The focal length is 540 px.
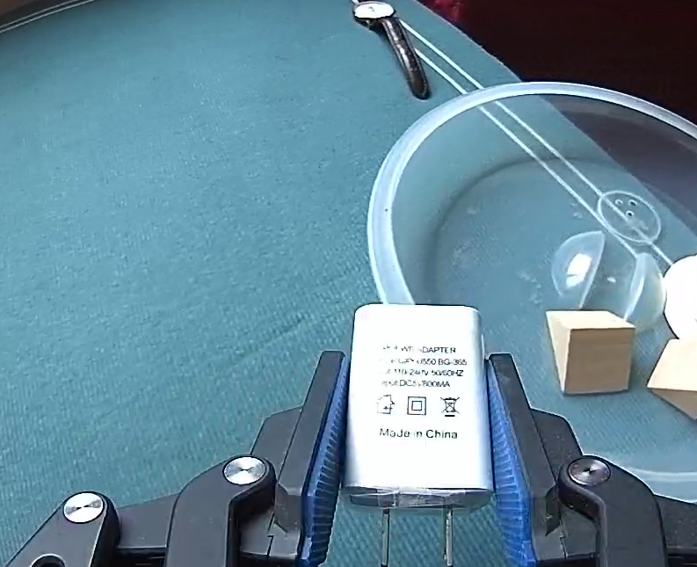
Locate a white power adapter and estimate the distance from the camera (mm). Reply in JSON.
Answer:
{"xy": [420, 404], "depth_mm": 107}

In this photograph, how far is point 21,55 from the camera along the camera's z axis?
0.343m

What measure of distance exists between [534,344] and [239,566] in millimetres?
175

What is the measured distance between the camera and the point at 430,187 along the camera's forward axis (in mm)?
248

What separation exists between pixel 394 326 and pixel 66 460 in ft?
0.482

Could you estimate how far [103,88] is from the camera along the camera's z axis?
0.315 meters

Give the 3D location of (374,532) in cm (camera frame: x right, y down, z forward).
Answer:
(0.7, 8.5, 17.2)

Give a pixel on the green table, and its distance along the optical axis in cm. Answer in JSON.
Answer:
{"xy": [103, 175], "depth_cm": 26.8}

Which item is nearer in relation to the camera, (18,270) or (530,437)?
(530,437)

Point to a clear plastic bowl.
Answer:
(411,166)

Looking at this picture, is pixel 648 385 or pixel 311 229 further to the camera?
pixel 311 229

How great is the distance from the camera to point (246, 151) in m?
0.280

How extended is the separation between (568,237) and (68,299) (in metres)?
0.238

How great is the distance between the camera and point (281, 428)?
97mm

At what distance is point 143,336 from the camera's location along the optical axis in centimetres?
21.4

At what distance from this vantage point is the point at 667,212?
0.261m

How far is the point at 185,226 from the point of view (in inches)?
9.79

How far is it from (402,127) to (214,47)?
15.4 cm

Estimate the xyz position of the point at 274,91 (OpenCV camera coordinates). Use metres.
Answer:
(-0.047, -0.115, 0.313)

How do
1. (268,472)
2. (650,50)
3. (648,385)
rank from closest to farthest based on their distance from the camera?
(268,472), (648,385), (650,50)

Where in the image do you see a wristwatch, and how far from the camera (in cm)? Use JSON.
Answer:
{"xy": [390, 31], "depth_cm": 32.9}

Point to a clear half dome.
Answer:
(596, 272)
